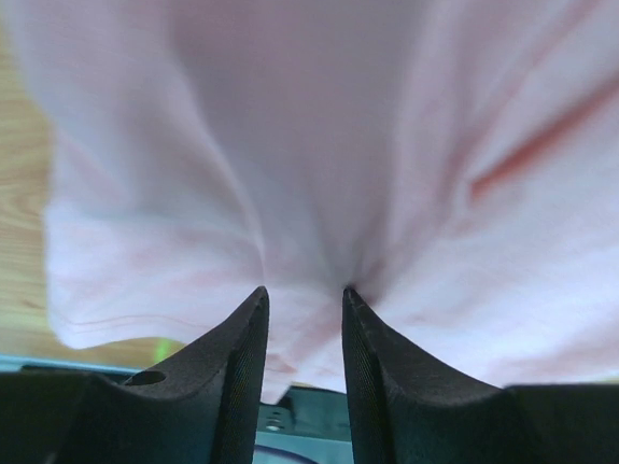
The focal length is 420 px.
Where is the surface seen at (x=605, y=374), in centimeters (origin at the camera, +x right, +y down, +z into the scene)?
(12.3, 5.9, 17.1)

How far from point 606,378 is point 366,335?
0.139m

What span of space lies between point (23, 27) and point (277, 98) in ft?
0.185

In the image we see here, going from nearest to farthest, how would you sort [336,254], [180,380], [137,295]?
[180,380]
[336,254]
[137,295]

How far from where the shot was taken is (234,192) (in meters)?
0.127

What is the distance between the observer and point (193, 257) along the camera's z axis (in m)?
0.161

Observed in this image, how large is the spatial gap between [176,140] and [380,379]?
0.081m

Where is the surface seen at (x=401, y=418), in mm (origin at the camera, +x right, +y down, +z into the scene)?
(12, 25, 55)

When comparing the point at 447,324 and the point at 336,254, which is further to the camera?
the point at 447,324

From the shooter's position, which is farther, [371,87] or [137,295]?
[137,295]

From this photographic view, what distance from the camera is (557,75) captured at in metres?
0.085

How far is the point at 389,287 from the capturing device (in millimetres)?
154

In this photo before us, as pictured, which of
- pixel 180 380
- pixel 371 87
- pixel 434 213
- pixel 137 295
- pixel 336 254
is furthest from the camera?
pixel 137 295

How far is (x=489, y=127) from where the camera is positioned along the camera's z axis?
0.318 feet

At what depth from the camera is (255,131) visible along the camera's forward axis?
10.7 cm

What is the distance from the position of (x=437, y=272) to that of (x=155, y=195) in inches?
3.81

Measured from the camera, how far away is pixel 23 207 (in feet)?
0.476

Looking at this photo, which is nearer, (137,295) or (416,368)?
(416,368)

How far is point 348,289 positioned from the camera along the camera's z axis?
15.3cm

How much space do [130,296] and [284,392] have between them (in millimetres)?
130

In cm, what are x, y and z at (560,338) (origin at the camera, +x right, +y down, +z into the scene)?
(9.9, 4.2, 16.3)

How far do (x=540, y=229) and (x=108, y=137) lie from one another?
0.125 m

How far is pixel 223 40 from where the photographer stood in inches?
3.46
